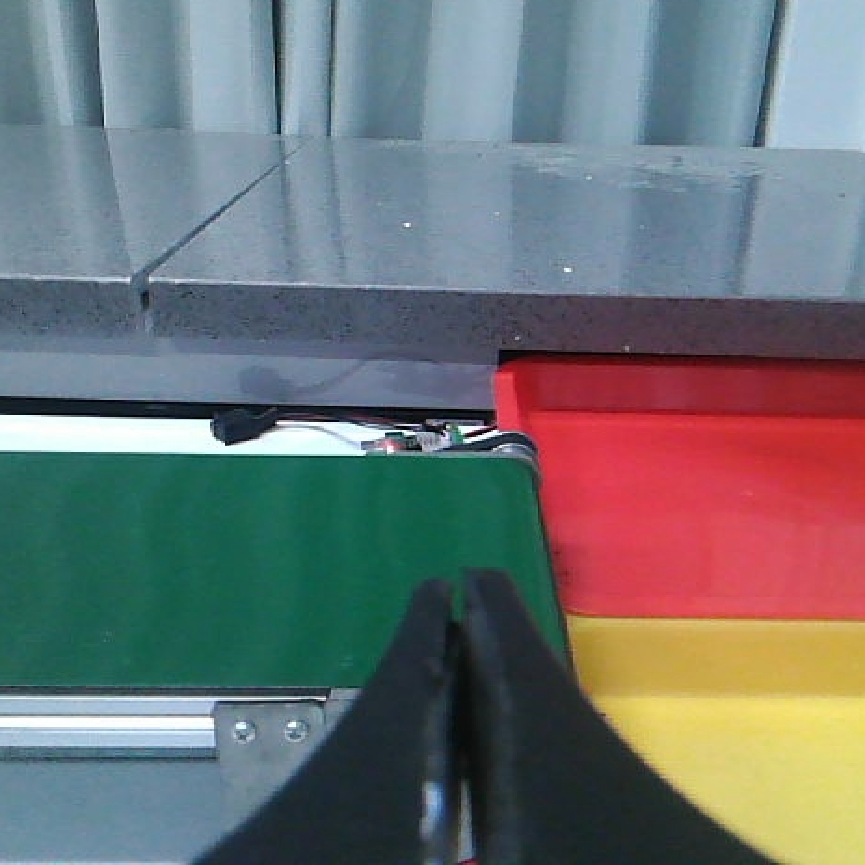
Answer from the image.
**Question:** Which way should I slide the picture under the crop box to centre the shallow red plastic tray @ (715, 488), right or left?
**Answer:** left

**Question:** To keep a napkin apart from the smooth yellow tray @ (839, 743), which side of the photo, left or right, should it be placed on?
**Answer:** left

**Question:** Gust hitting the smooth yellow tray @ (839, 743) on its outward-facing side: would it move left or right in the photo?
**Answer:** left

